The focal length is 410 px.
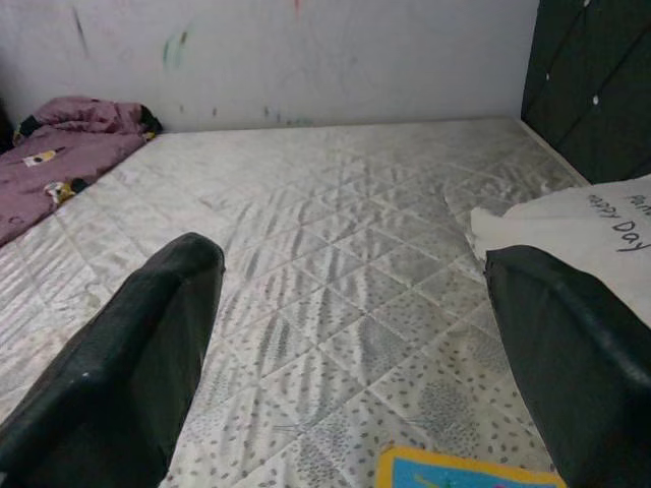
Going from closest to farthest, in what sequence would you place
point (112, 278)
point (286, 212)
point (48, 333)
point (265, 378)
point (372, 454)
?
point (372, 454)
point (265, 378)
point (48, 333)
point (112, 278)
point (286, 212)

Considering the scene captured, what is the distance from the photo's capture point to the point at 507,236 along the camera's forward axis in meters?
0.646

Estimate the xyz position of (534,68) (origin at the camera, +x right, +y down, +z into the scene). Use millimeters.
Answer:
(612, -507, 1215)

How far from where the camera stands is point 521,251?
0.307 ft

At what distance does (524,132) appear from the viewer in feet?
4.019

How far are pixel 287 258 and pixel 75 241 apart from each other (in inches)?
19.20

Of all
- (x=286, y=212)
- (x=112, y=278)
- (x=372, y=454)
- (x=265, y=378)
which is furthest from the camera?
(x=286, y=212)

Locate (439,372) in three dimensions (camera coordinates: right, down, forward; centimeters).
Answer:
(15.0, 17.2, 54.6)

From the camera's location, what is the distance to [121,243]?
2.889 ft

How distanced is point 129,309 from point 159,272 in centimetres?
1.1

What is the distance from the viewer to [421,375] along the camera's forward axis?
0.542 meters

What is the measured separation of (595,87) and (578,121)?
0.088 meters

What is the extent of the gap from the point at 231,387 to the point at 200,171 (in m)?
0.780

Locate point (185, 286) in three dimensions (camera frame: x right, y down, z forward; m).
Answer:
(-0.026, 0.008, 0.077)

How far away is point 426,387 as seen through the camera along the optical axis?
1.728 feet

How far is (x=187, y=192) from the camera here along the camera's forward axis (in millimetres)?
1065

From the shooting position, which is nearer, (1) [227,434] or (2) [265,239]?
(1) [227,434]

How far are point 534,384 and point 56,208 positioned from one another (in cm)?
121.0

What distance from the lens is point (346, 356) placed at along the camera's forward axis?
577 millimetres

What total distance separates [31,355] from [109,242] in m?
0.313

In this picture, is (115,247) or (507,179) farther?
(507,179)

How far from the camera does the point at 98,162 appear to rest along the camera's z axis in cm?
123.3

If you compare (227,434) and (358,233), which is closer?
(227,434)
